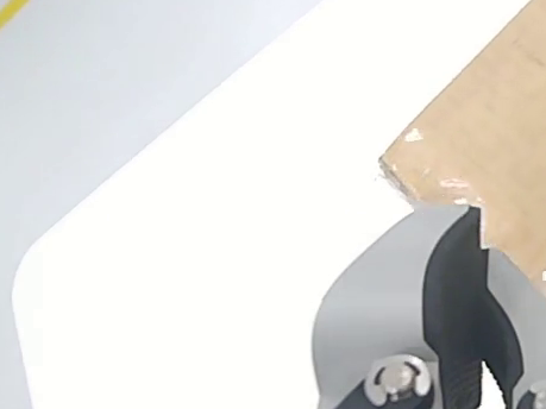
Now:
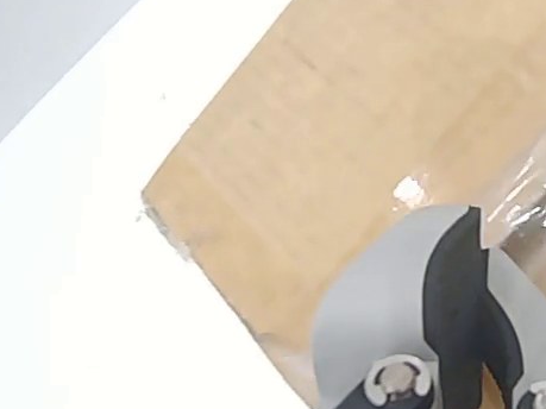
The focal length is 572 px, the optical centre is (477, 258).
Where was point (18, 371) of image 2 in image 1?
[166, 331]
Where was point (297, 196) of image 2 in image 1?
[528, 165]
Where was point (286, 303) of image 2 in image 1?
[518, 250]
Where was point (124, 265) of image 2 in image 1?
[274, 243]
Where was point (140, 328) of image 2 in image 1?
[285, 300]
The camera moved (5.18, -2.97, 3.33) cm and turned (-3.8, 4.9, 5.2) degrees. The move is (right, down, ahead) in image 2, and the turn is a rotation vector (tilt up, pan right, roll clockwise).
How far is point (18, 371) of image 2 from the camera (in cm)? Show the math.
Same point in image 1: (166, 331)
Lens distortion: too large to triangulate
Estimated depth ≈ 40.5 cm
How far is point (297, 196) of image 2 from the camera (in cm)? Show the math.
Same point in image 1: (528, 165)
Lens distortion: small
Without the rotation = (528, 165) rotated by (3.8, -4.9, -5.2) degrees = (469, 124)
Shift in x = 469 − 297 = 172 px
Pixels from centre = 469 − 477 = -8 px
Depth = (focal length × move right − pixels from centre × move ahead) / shift = (572 × 5.18 − (-8) × 3.33) / 172 = (2962.96 − (-26.64)) / 172 = 2989.6 / 172 = 17.4 cm
